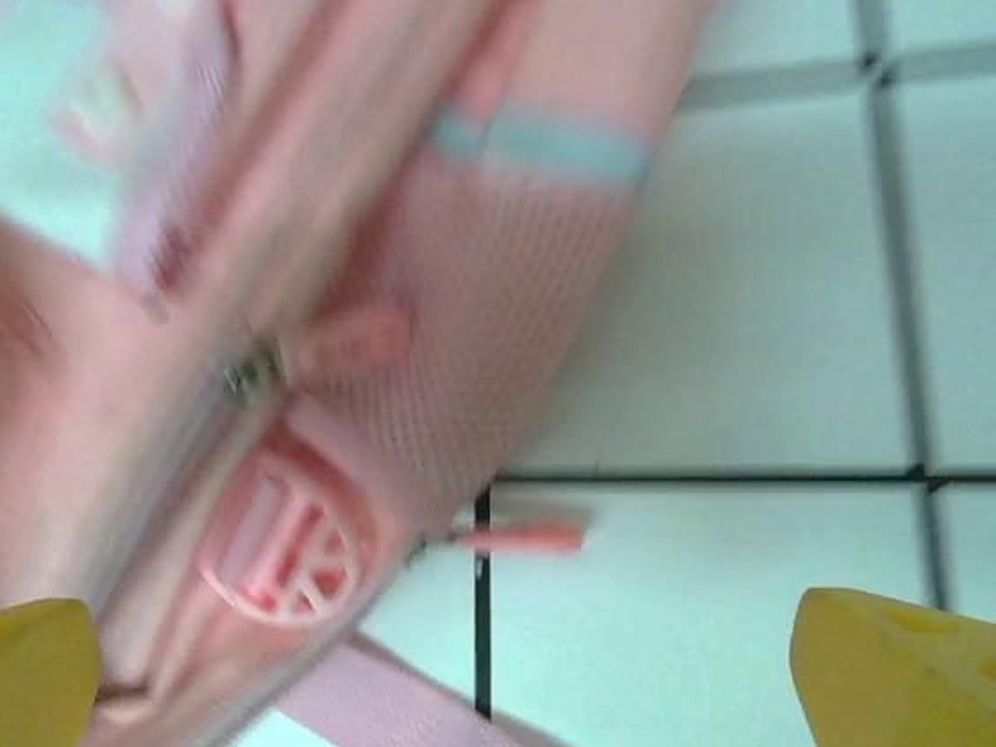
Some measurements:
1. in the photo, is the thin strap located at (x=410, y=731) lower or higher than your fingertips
lower
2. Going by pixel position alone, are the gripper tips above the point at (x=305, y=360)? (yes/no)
no
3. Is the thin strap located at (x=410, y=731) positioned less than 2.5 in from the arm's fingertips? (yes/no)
no
